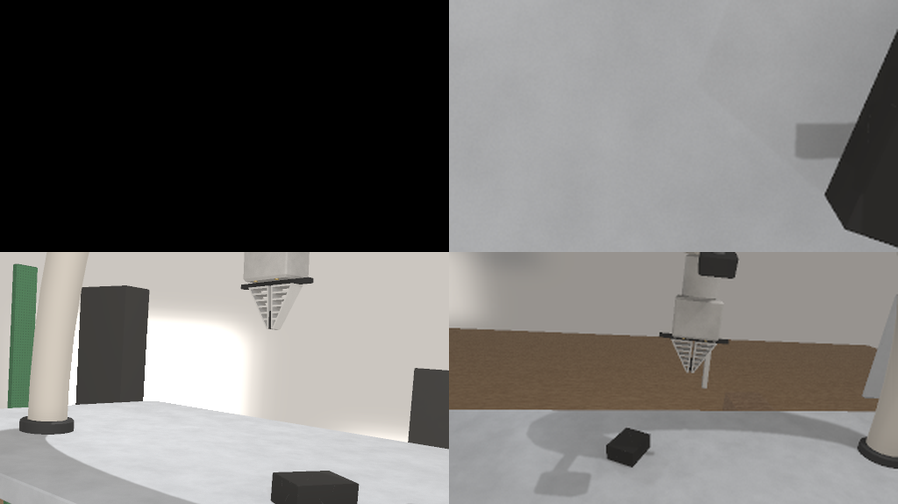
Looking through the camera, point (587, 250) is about 36.6cm away.
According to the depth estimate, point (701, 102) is 35.4cm from the camera.
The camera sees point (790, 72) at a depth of 35.4cm.
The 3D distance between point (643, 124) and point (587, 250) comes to 4.8cm.
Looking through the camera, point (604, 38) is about 34.6cm away.
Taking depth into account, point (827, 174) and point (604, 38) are 8.8cm apart.
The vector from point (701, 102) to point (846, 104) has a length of 4.8cm.
